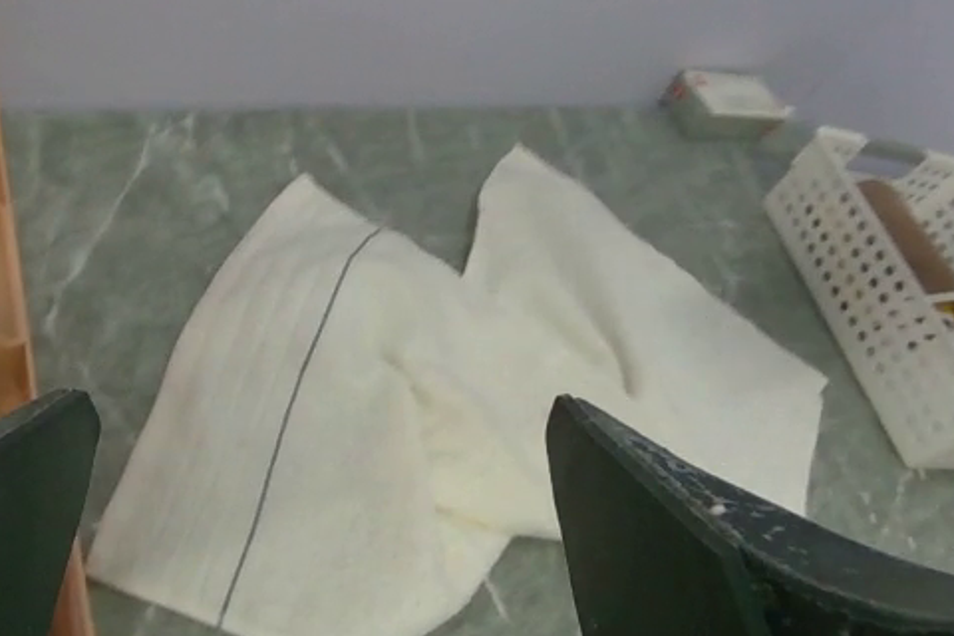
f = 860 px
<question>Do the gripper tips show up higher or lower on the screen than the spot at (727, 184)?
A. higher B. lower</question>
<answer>B. lower</answer>
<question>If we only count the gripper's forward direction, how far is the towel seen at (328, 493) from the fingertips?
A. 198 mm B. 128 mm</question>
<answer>B. 128 mm</answer>
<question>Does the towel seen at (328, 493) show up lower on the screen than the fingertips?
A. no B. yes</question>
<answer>B. yes</answer>
